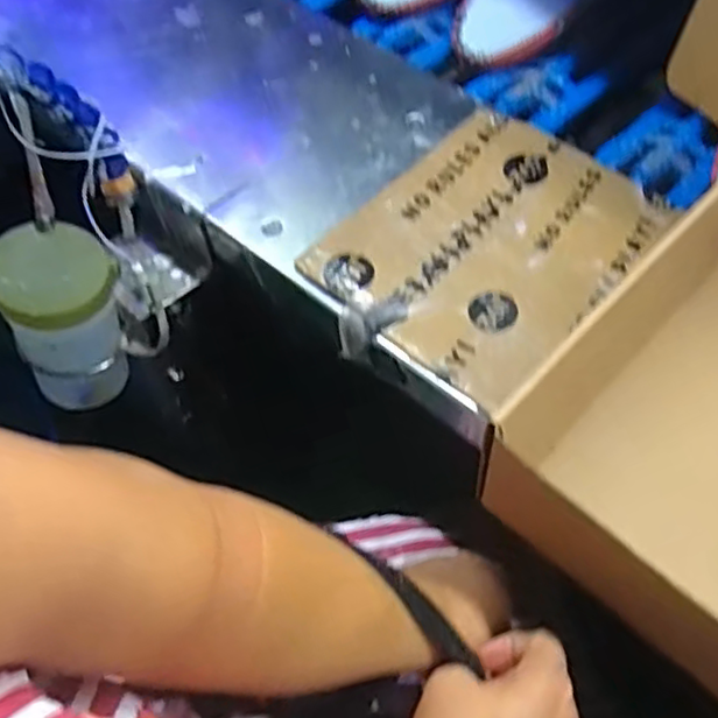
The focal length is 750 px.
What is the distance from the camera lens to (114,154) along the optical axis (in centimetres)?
55.0

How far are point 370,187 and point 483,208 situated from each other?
8.7 centimetres

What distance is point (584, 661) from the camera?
21.70 inches

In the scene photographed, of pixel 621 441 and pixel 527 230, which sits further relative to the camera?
pixel 527 230

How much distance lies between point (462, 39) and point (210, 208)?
31.2 centimetres

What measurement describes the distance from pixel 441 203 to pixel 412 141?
7.8 centimetres

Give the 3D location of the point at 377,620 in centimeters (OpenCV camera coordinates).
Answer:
(0.8, 11.2, 31.9)

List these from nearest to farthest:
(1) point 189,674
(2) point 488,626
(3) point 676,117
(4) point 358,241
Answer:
(1) point 189,674
(2) point 488,626
(4) point 358,241
(3) point 676,117

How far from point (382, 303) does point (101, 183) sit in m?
0.234

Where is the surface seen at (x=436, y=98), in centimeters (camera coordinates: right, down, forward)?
(6.6, -21.7, 62.4)

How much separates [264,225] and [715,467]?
0.351m

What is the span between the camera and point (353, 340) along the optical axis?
1.631 ft

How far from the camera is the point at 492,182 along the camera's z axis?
55.6 cm

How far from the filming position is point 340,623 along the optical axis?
304mm

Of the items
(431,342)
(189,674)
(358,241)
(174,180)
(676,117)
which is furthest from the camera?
(676,117)

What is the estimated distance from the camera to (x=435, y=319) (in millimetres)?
486

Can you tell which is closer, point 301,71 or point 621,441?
point 621,441

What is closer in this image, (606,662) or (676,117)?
(606,662)

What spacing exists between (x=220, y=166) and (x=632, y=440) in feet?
1.200

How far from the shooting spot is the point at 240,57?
0.672m

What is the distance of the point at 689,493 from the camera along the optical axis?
45.1cm

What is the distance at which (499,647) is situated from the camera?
366 mm

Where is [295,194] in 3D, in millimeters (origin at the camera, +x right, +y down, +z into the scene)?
(-45, -122, 565)
